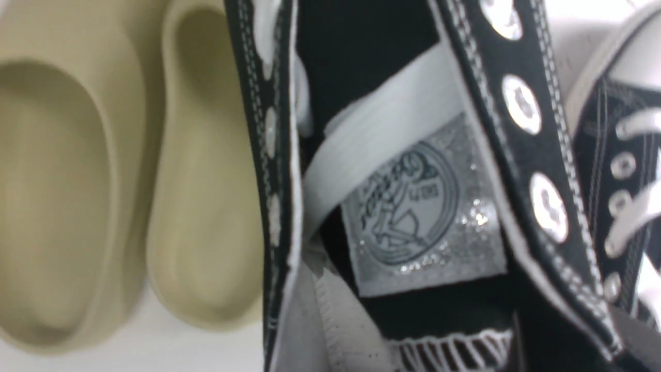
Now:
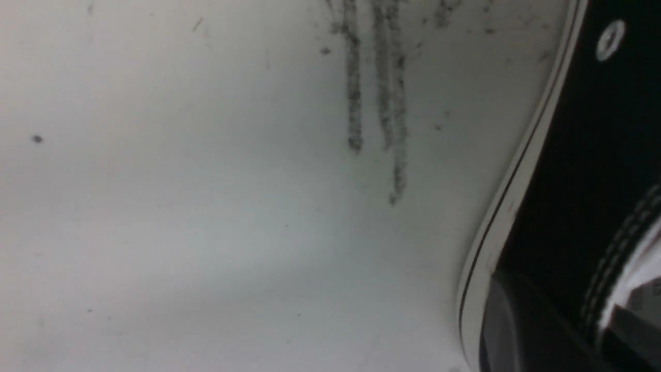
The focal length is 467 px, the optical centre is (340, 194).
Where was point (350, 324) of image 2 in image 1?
out of view
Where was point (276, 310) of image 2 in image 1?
out of view
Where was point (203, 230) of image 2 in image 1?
out of view
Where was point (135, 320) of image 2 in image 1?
out of view
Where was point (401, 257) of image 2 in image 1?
out of view
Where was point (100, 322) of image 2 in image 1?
out of view
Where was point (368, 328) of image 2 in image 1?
out of view
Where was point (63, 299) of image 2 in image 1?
out of view
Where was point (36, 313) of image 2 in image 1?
out of view
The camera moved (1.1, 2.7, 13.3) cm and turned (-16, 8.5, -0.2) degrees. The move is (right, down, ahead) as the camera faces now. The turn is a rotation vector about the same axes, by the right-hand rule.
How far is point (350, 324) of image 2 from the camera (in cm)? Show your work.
Match in image 1: out of view, so can't triangulate
Depth by eye ≈ 16.5 cm
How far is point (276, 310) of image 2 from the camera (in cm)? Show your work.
Match in image 1: out of view, so can't triangulate
Depth by eye ≈ 16.3 cm
